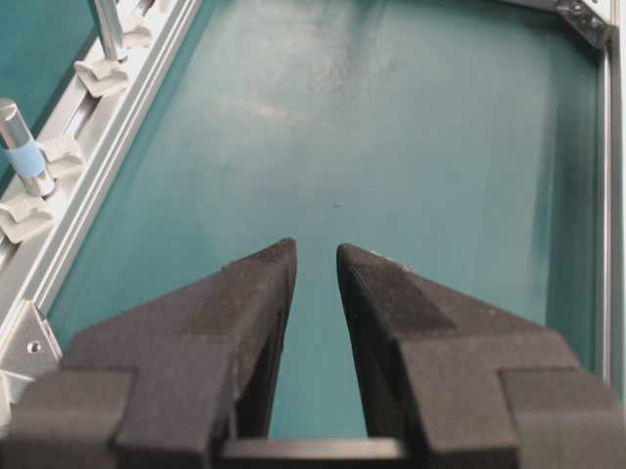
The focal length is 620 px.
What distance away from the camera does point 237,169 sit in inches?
12.25

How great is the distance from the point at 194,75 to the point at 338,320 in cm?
16.1

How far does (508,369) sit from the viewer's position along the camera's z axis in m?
0.073

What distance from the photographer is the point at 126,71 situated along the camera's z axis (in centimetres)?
29.6

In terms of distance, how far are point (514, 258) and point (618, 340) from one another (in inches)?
2.32

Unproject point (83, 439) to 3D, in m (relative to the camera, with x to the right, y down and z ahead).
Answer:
(-0.023, 0.022, 0.064)

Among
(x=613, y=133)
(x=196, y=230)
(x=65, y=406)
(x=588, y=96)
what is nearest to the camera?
(x=65, y=406)

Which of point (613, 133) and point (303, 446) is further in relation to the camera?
point (613, 133)

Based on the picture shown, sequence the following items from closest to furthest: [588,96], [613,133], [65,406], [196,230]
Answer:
1. [65,406]
2. [196,230]
3. [613,133]
4. [588,96]

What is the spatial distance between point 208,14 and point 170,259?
0.163 meters

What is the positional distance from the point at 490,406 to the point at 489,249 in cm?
24.0

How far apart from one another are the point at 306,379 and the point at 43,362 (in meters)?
0.104

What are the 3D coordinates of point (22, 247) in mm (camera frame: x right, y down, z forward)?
(-113, 7, 251)

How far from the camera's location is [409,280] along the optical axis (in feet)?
0.354

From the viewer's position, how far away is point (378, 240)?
0.969 feet

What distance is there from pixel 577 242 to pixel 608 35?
14.3cm

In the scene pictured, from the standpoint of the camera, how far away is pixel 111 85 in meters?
0.295

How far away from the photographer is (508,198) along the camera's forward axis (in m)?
0.313

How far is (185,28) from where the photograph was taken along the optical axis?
1.150 ft

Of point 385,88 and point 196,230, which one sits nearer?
point 196,230

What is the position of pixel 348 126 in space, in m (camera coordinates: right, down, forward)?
(0.025, -0.055, 0.330)

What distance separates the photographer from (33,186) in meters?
0.255

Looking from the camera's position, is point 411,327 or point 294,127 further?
point 294,127
